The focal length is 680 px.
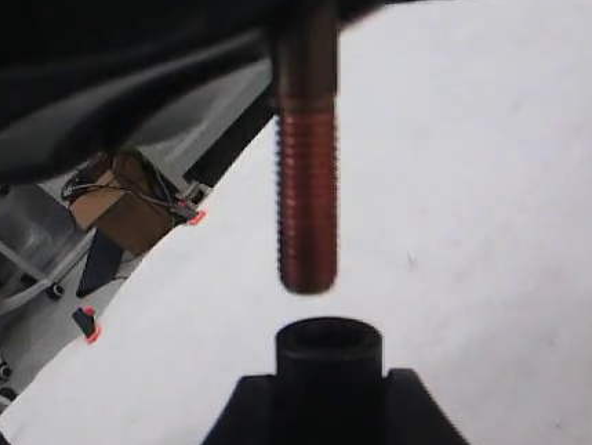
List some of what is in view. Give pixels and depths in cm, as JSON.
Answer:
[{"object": "black sleeve", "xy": [326, 350], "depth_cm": 10.9}]

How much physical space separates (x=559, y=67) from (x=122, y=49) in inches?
19.22

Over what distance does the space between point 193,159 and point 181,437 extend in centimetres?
203.8

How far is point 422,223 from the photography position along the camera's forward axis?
48.9 cm

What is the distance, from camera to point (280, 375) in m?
0.107

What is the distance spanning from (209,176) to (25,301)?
0.904m

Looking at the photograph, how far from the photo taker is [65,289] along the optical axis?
2.665m

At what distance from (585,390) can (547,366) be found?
0.99 inches

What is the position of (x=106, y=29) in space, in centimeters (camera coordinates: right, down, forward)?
(-2.8, -2.8, 10.1)

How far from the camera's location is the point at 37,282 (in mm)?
2713

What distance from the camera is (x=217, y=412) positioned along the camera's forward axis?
0.483m

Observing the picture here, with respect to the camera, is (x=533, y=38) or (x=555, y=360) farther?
(x=533, y=38)

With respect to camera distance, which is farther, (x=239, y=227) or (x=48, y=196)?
(x=48, y=196)

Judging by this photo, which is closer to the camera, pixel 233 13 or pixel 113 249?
pixel 233 13

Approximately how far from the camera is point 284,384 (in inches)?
4.16

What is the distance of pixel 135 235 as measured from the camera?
2.382m

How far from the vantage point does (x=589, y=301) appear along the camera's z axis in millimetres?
363

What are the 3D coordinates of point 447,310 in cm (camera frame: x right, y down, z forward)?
(9.4, 5.5, 41.9)
